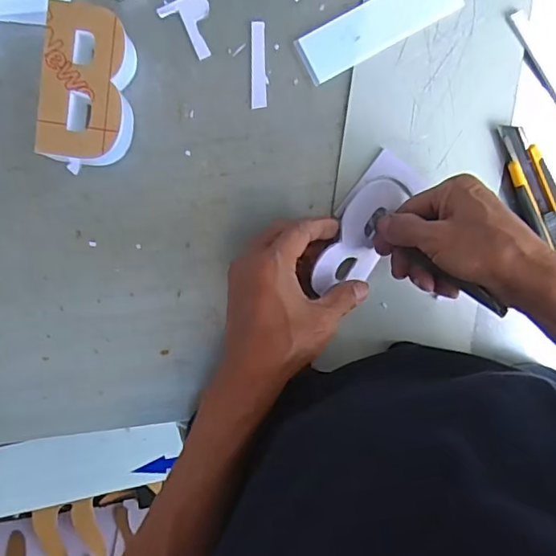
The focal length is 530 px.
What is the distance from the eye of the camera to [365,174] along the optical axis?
44.0 centimetres

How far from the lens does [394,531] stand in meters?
0.23

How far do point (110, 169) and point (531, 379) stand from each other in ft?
1.14

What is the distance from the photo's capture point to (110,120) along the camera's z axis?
389 mm

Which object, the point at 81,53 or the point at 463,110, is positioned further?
the point at 463,110

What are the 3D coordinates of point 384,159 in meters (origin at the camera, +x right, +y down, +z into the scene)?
(0.089, -0.099, 0.438)

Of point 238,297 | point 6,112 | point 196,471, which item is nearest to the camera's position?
point 196,471

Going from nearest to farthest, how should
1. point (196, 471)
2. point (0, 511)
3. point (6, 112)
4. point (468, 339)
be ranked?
point (196, 471), point (6, 112), point (468, 339), point (0, 511)

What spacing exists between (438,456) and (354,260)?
20.6 cm

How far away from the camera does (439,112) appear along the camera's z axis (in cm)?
43.7

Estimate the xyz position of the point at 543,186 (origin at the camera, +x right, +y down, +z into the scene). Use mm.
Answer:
(222, -76, 439)

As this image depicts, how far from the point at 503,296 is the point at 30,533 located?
1232 millimetres

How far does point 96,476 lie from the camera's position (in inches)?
50.16

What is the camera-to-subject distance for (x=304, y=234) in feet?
1.27

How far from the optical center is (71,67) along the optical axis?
381 mm

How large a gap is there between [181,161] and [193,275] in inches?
3.75

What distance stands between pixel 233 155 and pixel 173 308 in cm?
13.9

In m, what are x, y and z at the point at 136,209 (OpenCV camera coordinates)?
(-0.117, -0.057, 0.436)

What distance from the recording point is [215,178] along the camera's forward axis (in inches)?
17.21

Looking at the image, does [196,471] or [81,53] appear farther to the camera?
[81,53]

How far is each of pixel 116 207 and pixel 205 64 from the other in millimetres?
137

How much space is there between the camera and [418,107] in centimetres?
43.6
